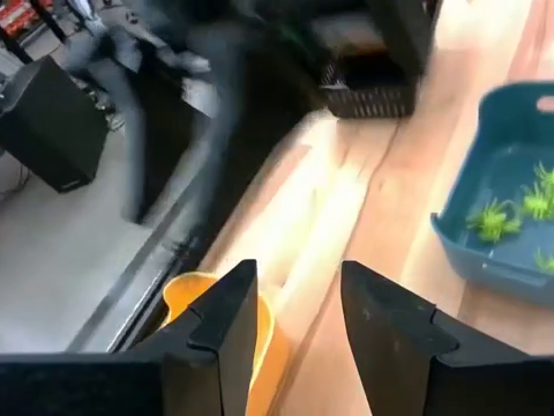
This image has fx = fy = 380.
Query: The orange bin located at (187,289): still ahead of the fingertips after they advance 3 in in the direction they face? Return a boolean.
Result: True
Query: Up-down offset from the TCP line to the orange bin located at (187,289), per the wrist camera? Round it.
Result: Down 4 in
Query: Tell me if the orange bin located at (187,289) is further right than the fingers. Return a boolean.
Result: False
